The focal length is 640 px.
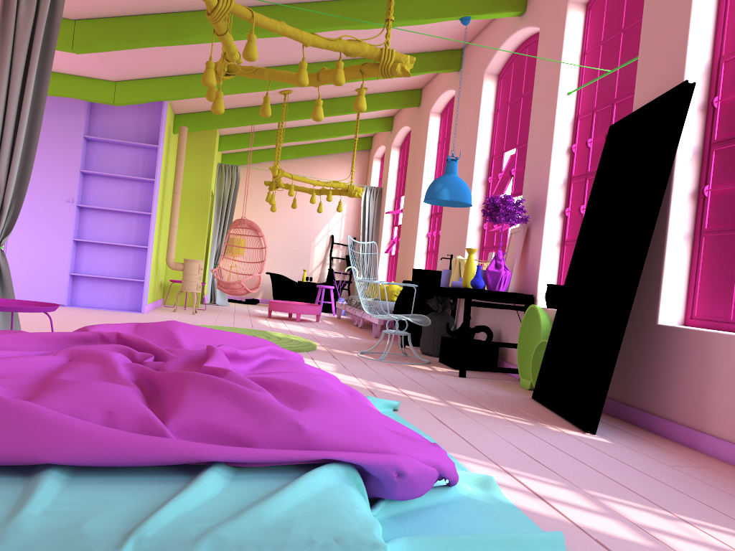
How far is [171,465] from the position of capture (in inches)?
69.4

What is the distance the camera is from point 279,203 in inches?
574

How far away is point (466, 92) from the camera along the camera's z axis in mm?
8538

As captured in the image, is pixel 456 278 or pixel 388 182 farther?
pixel 388 182

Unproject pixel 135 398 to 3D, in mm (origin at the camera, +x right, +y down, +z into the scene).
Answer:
(-657, 328, 1801)

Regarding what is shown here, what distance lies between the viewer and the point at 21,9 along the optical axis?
4.30m

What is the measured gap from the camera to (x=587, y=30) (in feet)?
19.5

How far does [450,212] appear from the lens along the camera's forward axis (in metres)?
8.68

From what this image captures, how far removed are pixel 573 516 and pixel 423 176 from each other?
828 cm

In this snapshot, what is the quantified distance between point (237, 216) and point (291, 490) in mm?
13232

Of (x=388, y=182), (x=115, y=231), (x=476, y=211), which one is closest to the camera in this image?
(x=476, y=211)

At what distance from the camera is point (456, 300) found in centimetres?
794

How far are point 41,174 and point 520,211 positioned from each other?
640 centimetres

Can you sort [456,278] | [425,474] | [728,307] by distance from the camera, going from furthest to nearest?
1. [456,278]
2. [728,307]
3. [425,474]

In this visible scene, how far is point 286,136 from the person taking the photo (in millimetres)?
12384

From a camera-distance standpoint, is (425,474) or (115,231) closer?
(425,474)

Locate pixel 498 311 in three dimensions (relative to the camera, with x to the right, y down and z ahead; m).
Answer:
(1.39, 0.30, 6.77)

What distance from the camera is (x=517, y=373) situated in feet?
19.3

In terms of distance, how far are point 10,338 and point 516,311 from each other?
4582 millimetres

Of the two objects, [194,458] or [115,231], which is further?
[115,231]

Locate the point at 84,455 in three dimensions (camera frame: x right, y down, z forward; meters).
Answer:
(-0.70, 0.43, 1.58)

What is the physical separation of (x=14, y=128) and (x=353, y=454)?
152 inches

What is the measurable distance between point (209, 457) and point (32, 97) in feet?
12.4
